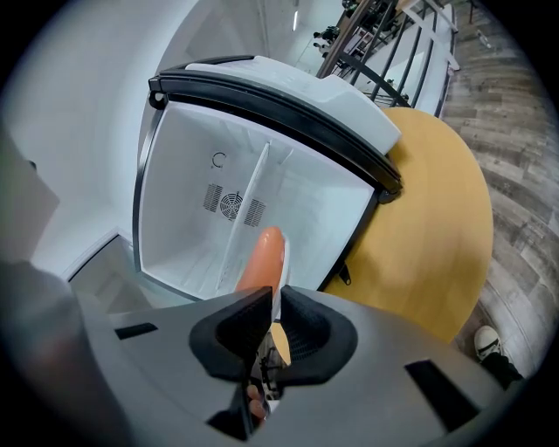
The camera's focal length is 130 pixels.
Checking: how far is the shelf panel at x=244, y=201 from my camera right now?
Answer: 24.4 centimeters
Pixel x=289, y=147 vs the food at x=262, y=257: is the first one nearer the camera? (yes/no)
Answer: no
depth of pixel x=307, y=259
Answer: 34.7 centimeters
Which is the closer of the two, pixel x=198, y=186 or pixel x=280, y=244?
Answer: pixel x=280, y=244
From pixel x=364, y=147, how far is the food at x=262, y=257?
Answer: 20.8 centimeters
